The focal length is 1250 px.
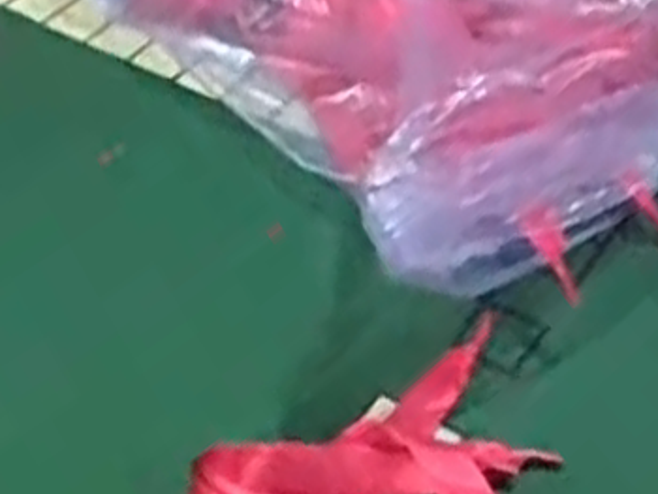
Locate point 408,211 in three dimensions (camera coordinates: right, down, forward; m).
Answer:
(0.029, -0.013, 0.458)

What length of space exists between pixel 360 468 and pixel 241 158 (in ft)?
0.586

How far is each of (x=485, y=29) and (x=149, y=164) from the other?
0.174 m

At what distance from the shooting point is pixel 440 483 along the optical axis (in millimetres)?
466

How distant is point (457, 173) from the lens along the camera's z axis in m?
0.454

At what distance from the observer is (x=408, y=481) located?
0.469 m

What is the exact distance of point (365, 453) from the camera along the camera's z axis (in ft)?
1.563

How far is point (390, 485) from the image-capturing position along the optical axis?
47.2cm

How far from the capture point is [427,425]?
511 mm

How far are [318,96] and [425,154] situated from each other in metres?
0.164

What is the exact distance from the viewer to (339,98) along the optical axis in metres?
0.592

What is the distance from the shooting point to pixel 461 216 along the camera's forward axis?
46.3cm

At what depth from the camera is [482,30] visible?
59.6 cm

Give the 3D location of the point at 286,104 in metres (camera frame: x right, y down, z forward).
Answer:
(-0.021, -0.072, 0.630)

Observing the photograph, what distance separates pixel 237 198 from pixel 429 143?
0.148 m

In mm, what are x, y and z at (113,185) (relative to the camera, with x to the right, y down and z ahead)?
(-104, -30, 610)

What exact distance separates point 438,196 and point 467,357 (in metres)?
0.089
